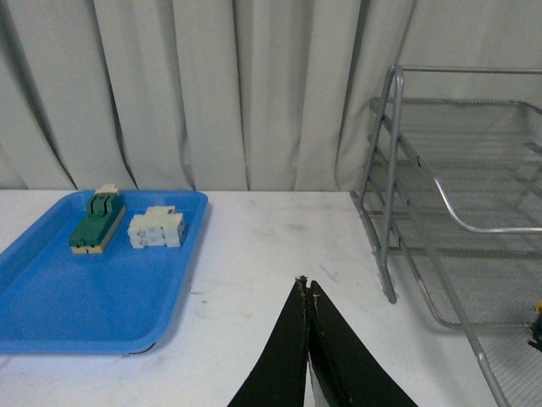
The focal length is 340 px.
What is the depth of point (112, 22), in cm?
49.7
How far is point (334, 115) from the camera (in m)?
0.579
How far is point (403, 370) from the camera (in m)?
0.366
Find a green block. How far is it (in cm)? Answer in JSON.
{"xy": [96, 224], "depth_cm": 53.8}
